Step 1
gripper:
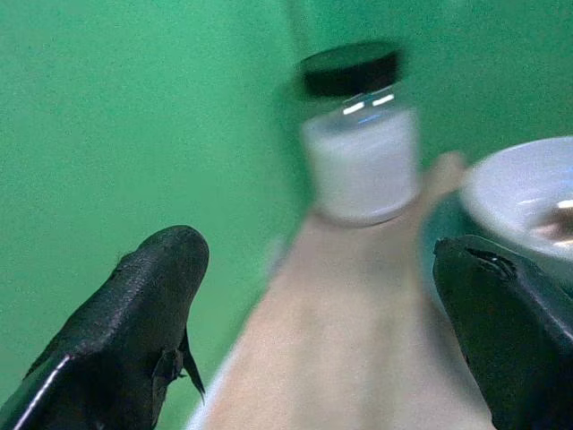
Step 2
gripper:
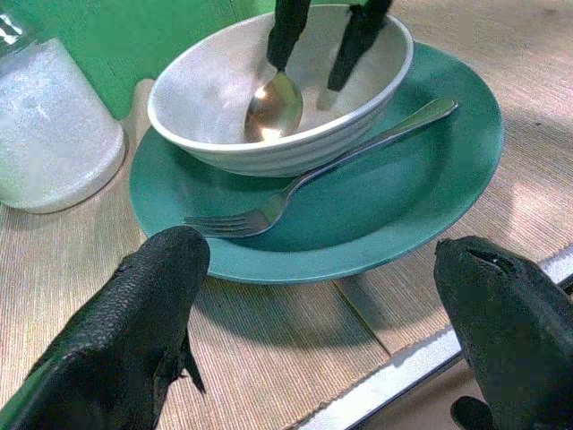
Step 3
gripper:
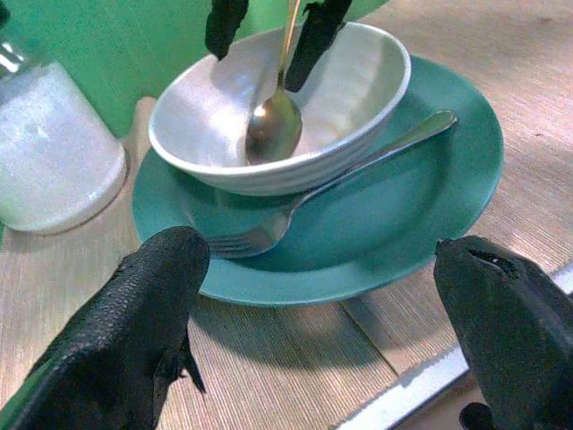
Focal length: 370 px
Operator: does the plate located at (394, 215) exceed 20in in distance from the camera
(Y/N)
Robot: N
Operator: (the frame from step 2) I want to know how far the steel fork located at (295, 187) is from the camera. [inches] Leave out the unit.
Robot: 7.7
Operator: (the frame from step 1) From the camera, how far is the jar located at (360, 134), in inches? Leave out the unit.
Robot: 11.3
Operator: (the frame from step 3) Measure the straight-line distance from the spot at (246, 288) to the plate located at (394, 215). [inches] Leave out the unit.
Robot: 3.4
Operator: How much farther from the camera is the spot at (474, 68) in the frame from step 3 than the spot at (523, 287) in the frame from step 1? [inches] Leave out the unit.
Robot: 8.3
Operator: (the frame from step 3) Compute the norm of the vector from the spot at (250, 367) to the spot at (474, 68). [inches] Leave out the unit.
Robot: 10.5
